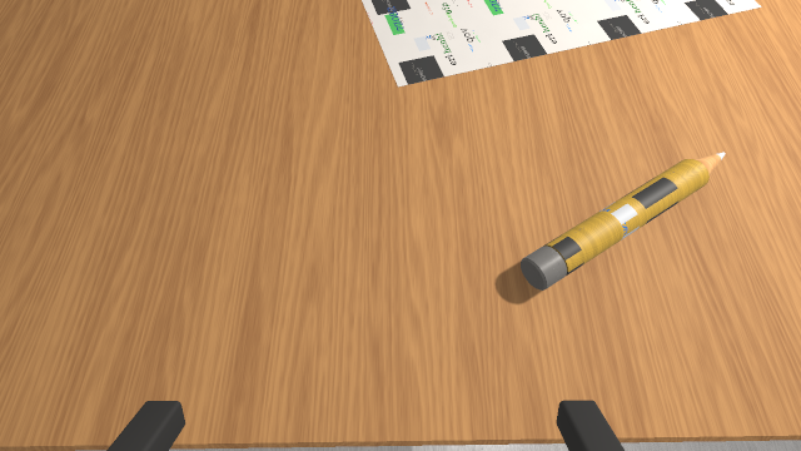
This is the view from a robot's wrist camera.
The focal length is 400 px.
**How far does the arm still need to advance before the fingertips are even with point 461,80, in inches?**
About 8.0 inches.

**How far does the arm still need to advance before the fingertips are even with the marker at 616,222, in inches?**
About 4.4 inches.

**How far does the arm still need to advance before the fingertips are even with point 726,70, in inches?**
About 8.6 inches.

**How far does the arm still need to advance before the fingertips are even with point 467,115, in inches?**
About 7.2 inches.

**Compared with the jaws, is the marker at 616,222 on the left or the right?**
My answer: right.

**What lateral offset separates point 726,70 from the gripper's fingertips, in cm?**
For point 726,70: 23.6 centimeters right.

